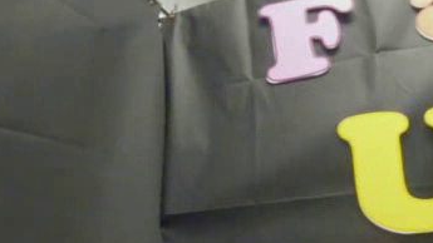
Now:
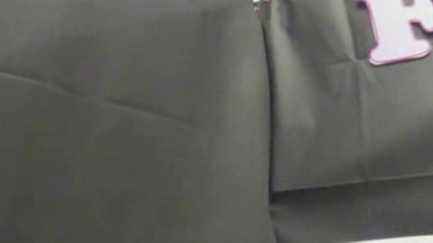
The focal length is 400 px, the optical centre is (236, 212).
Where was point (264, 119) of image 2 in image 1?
[157, 139]
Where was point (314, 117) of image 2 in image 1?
[208, 137]
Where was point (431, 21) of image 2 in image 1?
[333, 38]
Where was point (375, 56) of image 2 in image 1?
[273, 75]
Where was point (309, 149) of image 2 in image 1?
[202, 171]
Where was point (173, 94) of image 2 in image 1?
[60, 115]
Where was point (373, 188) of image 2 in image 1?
[264, 210]
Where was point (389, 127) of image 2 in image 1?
[282, 147]
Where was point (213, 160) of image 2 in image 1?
[100, 183]
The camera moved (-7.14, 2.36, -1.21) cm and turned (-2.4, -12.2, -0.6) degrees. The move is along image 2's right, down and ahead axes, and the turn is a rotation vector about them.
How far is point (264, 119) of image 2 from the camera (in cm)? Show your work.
Match in image 1: (157, 139)
Lens distortion: too large to triangulate
Estimated depth ≈ 125.7 cm
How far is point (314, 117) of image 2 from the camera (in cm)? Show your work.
Match in image 1: (208, 137)
Lens distortion: too large to triangulate
Estimated depth ≈ 116.7 cm
